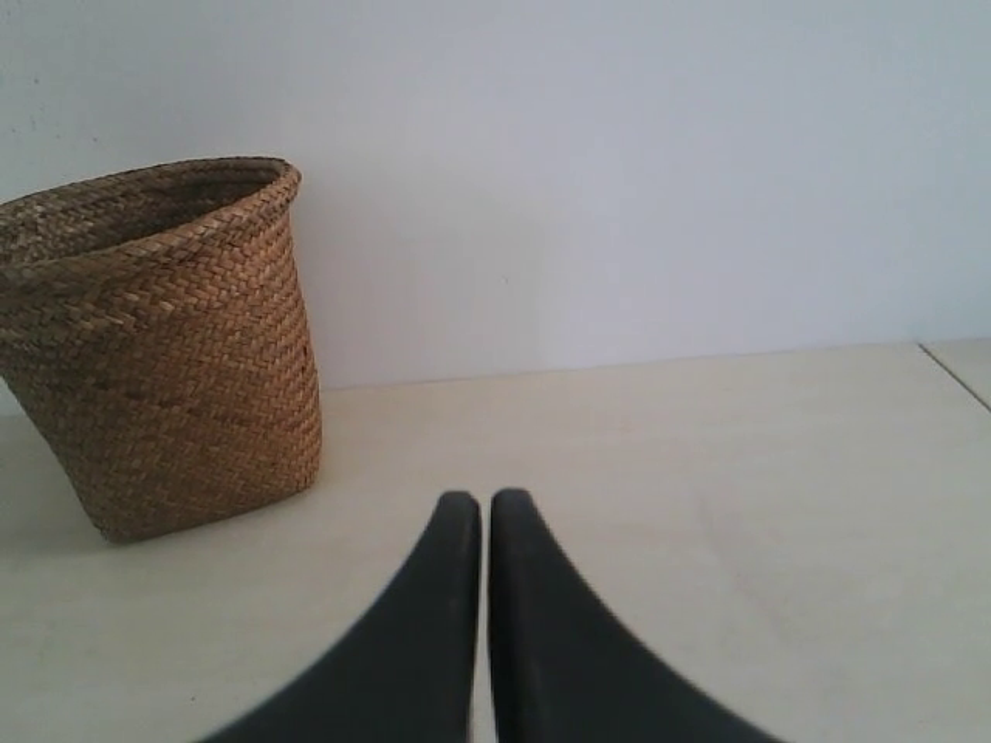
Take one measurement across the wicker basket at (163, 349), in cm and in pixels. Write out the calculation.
Real size ~ 31.6 cm
Opposite edges: (141, 169), (172, 531)
Size in pixels = sqrt((172 - 141)**2 + (531 - 169)**2) = 363 px
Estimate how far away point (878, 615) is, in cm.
45.0
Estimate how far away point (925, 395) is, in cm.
65.5
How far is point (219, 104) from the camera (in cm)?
64.3
